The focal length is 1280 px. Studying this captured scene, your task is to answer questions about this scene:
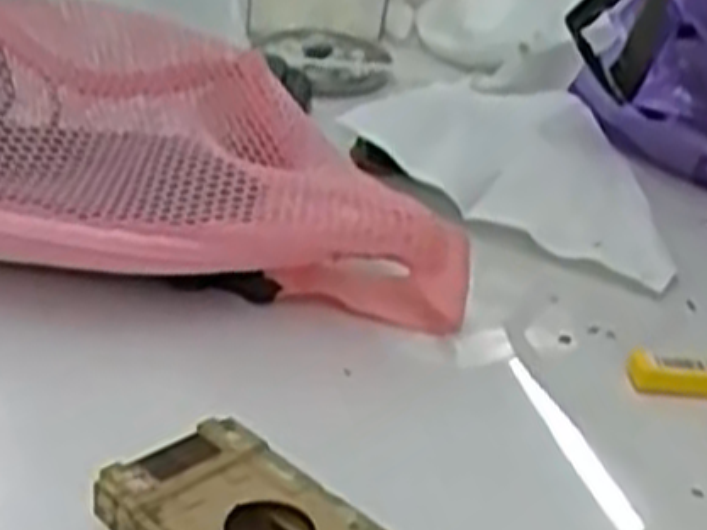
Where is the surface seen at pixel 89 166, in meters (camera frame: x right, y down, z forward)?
(-0.099, -0.037, 0.475)

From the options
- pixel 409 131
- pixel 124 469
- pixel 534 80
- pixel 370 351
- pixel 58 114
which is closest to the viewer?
pixel 124 469

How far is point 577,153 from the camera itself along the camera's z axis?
59.6 centimetres

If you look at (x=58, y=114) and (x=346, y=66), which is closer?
(x=58, y=114)

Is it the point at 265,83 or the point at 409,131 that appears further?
the point at 409,131

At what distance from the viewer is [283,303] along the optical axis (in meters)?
0.483

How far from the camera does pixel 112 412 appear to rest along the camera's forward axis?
445mm

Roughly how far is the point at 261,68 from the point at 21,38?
3.73 inches

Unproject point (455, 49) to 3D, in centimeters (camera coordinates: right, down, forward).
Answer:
(5.9, -12.6, 75.7)

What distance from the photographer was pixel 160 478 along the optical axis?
0.351 m

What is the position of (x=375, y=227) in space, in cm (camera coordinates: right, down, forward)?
(0.8, -1.4, 47.1)

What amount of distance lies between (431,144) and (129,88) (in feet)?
0.494

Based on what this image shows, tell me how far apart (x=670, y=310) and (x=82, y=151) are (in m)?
0.237

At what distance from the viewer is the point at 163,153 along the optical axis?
47.7cm

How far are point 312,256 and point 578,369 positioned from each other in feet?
0.344

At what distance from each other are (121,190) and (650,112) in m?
0.285

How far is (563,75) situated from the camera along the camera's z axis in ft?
2.264

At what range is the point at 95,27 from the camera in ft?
1.649

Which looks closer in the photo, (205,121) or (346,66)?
(205,121)

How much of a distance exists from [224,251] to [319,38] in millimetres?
305

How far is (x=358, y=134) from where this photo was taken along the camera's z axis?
59.5 cm

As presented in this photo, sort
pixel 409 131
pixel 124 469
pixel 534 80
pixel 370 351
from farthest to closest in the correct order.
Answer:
pixel 534 80 > pixel 409 131 > pixel 370 351 > pixel 124 469

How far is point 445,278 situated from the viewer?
1.554 ft
